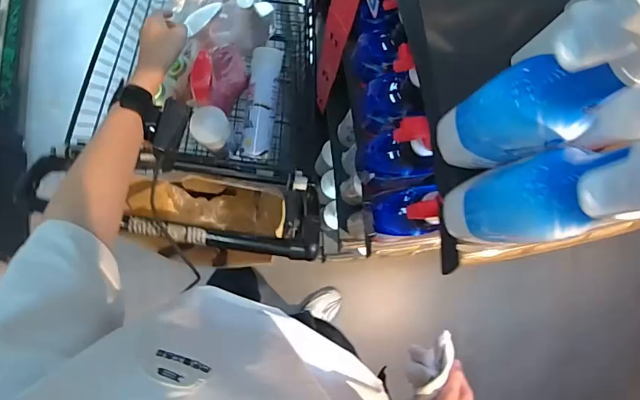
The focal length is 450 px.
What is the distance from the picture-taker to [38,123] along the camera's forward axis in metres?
1.469

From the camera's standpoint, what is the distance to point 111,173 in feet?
1.343

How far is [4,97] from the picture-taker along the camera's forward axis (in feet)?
4.473

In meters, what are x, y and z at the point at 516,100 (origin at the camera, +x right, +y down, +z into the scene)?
(0.119, -0.054, 0.242)

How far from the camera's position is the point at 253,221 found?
0.958m

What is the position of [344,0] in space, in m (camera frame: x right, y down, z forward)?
(0.049, -0.304, 0.643)

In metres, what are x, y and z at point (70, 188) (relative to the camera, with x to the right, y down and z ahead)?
(-0.234, -0.007, 0.374)

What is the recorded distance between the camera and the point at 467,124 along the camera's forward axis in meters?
0.295

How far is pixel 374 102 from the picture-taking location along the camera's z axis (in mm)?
633

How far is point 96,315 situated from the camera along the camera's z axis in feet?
0.922

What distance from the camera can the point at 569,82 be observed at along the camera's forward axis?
0.688 feet

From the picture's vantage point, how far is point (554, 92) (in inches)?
8.63
